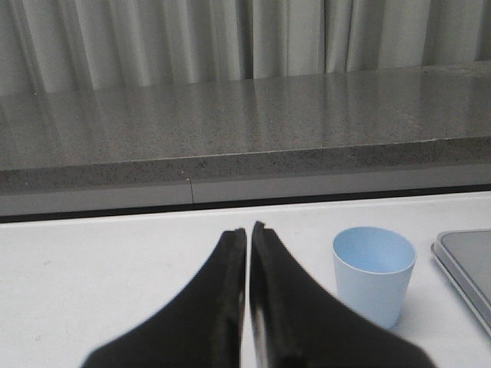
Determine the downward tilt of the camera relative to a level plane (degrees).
27 degrees
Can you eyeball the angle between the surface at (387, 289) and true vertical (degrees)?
6 degrees
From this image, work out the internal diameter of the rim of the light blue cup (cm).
7.0 cm
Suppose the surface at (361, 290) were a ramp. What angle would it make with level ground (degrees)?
84 degrees
